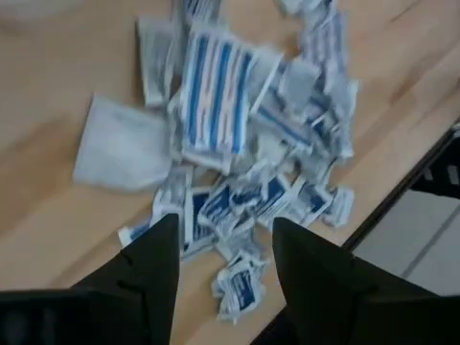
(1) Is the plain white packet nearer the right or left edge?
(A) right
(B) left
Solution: (B) left
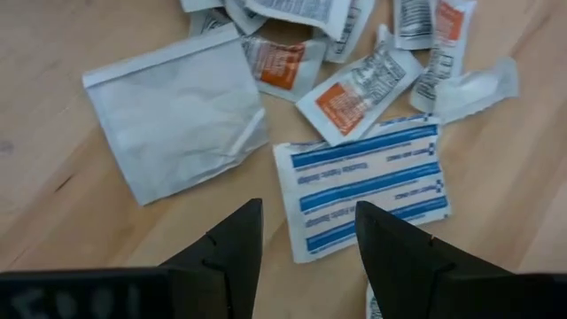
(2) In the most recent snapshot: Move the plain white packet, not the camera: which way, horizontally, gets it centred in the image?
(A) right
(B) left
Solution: (A) right
